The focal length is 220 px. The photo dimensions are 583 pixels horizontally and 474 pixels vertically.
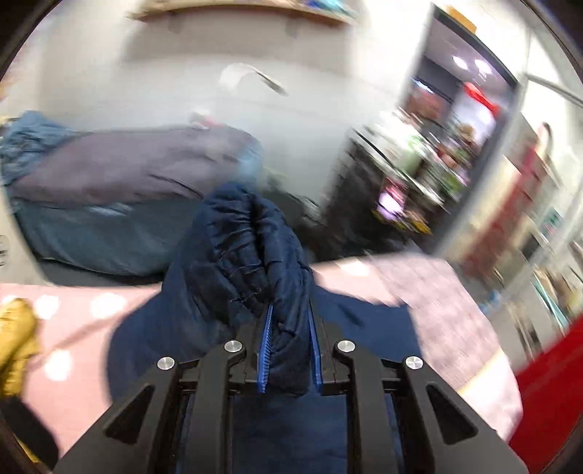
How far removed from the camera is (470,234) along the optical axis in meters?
1.67

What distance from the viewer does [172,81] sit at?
898mm

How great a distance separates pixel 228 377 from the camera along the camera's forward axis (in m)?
0.06

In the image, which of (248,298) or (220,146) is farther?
(220,146)

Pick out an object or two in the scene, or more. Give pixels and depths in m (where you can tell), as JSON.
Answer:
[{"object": "gold garment", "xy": [15, 339]}, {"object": "sleeve cuff", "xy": [251, 255], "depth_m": 0.129}]

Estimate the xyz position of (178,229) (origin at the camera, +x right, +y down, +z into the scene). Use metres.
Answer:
(-0.408, -0.062, 0.738)

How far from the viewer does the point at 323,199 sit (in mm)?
1427

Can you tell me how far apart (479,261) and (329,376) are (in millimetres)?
2540

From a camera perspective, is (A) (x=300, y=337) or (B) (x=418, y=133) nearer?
(A) (x=300, y=337)

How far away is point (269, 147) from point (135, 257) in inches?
36.76

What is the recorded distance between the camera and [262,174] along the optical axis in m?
1.35

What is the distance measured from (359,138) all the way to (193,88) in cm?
96.2

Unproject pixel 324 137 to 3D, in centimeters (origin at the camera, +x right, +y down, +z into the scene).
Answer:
(18.6, -62.6, 117.2)

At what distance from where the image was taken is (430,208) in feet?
2.82

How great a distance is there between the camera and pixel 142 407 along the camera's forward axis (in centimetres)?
4.4

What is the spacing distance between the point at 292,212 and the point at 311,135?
0.47m

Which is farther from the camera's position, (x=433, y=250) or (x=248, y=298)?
(x=433, y=250)

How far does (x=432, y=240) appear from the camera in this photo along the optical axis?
6.194 feet
